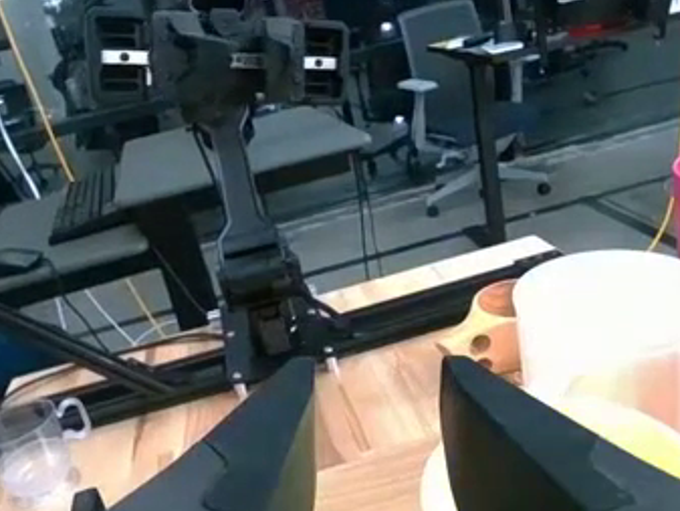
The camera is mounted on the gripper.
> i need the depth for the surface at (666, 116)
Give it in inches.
About 157.9 in.
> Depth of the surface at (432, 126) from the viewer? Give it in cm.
Depth: 361.5 cm.
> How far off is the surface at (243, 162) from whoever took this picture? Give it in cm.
Looks like 69.5 cm.
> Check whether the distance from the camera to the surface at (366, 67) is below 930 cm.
Yep.
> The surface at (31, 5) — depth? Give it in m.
3.525 m, roughly.
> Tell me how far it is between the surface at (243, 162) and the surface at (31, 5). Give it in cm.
The distance is about 347.8 cm.
